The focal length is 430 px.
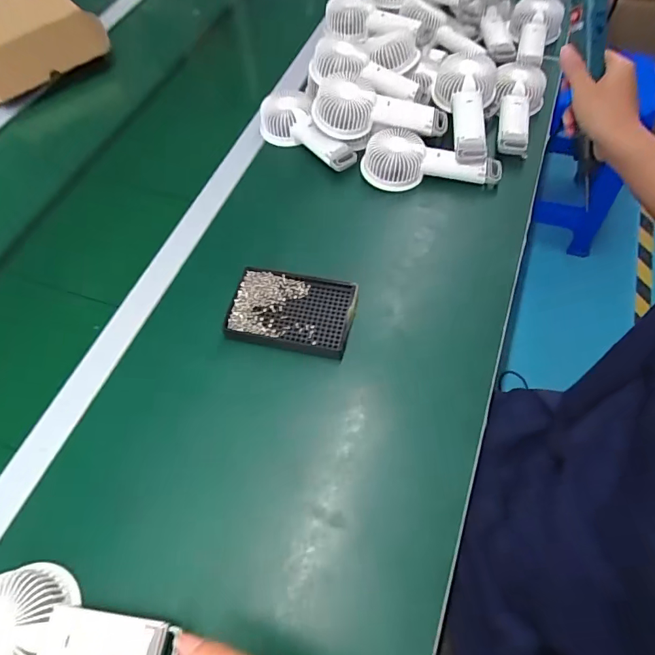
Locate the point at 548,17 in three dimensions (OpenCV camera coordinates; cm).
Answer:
(36.3, -51.0, 71.2)

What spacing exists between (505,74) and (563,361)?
3.461ft

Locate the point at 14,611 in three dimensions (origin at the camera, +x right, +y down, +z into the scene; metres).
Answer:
(-0.250, 0.227, 0.342)

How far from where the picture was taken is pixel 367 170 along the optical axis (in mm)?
594

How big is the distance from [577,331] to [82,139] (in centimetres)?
148.4

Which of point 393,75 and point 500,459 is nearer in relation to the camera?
point 500,459

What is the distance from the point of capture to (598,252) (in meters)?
1.352

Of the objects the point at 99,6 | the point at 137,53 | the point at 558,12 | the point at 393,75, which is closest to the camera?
the point at 393,75

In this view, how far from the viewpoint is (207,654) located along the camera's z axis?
27.9cm

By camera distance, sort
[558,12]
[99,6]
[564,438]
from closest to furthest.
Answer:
[564,438], [558,12], [99,6]

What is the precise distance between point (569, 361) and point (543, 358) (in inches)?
3.04

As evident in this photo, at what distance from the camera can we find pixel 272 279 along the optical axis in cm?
51.0

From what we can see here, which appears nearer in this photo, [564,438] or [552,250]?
[564,438]

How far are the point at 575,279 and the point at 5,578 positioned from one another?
4.986ft

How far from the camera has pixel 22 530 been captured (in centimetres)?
39.5

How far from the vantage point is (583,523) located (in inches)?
14.63

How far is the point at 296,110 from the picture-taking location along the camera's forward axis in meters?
0.629

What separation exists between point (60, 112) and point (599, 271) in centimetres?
149.1

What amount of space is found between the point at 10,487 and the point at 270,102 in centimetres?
58.7

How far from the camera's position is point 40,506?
41.0cm

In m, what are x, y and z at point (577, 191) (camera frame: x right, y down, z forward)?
(0.735, -0.401, 1.272)

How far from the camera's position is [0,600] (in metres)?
0.346

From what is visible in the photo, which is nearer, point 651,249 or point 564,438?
point 564,438
